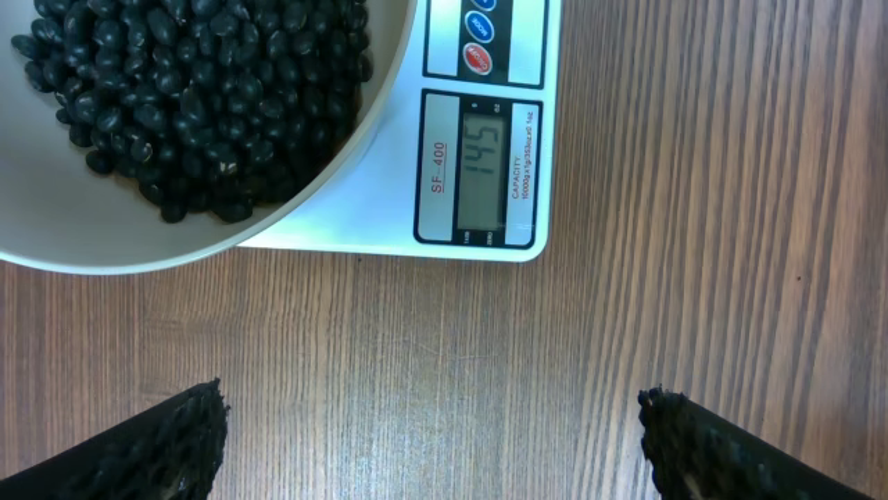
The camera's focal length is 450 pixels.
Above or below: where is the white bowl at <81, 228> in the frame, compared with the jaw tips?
above
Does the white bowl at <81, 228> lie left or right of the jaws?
left
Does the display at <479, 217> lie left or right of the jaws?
right
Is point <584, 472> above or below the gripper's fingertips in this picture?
below
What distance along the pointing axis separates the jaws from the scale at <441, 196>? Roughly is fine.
12 cm
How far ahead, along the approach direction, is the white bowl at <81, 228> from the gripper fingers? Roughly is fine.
6 cm
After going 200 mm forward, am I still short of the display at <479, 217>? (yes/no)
no
